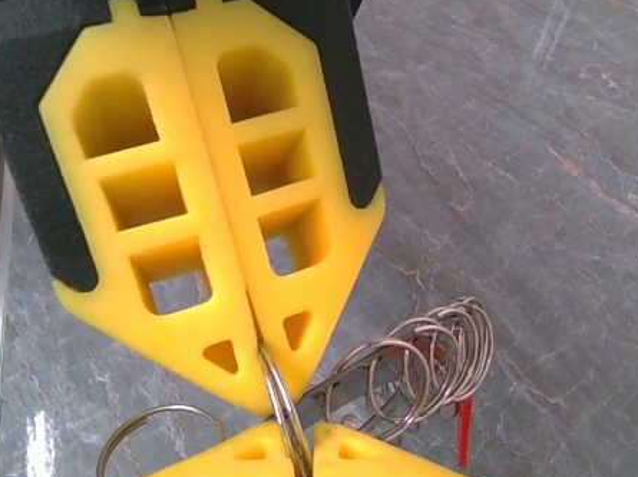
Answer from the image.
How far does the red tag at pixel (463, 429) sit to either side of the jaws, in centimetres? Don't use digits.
Right: eight centimetres

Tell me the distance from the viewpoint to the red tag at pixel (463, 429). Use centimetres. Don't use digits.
Twenty-eight centimetres

